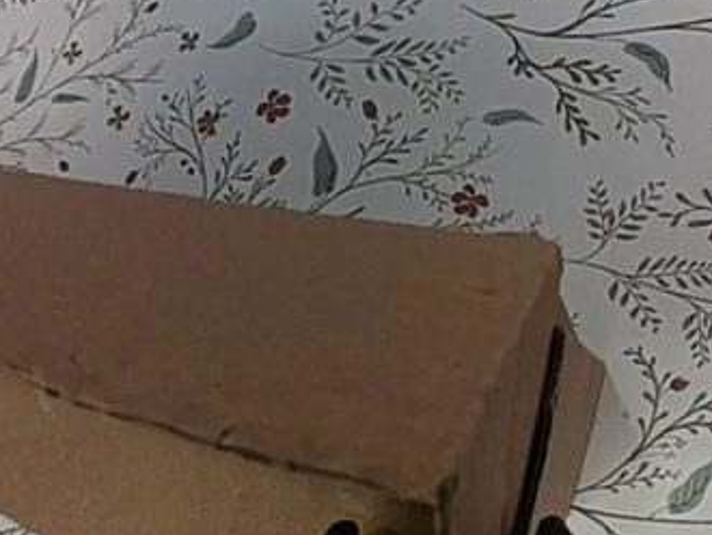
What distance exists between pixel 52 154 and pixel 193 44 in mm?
102

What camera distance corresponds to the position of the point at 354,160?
0.317m

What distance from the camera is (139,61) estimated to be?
37.2 centimetres

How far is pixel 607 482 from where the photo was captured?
260mm

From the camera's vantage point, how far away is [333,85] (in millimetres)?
327

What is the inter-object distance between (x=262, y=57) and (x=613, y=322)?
0.668ft

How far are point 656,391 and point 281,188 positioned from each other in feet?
0.594

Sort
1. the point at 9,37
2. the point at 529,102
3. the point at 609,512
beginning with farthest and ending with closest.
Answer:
the point at 9,37, the point at 529,102, the point at 609,512

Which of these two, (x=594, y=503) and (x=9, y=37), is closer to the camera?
(x=594, y=503)

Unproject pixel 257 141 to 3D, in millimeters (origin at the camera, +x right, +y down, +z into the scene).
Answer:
(-46, -58, 336)

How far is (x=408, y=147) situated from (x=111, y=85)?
0.175m

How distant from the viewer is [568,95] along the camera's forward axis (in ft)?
0.947

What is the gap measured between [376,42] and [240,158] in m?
0.083

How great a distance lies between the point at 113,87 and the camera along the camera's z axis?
14.75 inches

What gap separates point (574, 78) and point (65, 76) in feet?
0.917

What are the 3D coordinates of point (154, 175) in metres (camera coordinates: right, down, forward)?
(-0.100, -0.044, 0.355)

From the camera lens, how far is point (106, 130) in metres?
0.371

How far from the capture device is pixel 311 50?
335 millimetres

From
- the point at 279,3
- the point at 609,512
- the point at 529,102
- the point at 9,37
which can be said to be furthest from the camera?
the point at 9,37

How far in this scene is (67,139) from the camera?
0.381 metres

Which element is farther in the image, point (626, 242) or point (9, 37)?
point (9, 37)

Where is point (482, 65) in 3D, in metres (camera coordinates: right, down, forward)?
(0.054, -0.086, 0.304)
